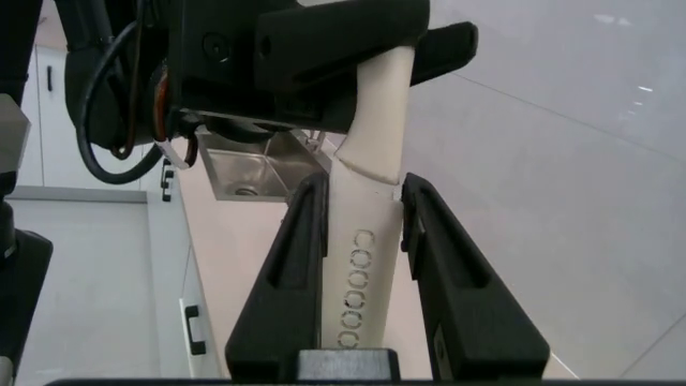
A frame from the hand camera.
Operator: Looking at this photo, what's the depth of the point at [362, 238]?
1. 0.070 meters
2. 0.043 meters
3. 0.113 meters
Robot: 3
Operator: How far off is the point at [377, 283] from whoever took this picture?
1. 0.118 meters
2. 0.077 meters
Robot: 1
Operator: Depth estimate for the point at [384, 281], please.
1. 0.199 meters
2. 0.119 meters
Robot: 2
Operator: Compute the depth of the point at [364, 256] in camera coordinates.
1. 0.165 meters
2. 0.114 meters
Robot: 2
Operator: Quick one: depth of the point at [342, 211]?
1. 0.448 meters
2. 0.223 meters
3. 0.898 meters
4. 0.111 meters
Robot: 4
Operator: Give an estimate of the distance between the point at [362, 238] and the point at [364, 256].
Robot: 0.006 meters
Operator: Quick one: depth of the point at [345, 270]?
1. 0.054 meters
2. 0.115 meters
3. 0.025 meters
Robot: 2
